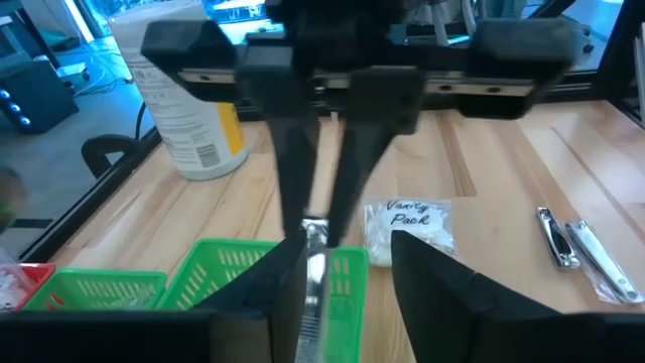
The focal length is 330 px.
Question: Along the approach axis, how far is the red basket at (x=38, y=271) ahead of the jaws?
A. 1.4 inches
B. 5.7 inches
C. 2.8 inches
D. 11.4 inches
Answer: B

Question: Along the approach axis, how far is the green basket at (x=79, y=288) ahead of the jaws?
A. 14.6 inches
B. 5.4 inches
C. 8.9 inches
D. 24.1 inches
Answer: B

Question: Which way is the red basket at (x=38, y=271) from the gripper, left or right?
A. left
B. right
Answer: A

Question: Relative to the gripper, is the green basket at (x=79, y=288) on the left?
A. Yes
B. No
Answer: A

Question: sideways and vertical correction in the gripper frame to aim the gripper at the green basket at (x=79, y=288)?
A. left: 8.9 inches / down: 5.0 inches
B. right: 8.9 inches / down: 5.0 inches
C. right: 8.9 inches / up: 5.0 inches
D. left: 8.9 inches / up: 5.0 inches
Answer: A

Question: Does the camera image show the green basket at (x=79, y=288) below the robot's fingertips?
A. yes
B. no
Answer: A

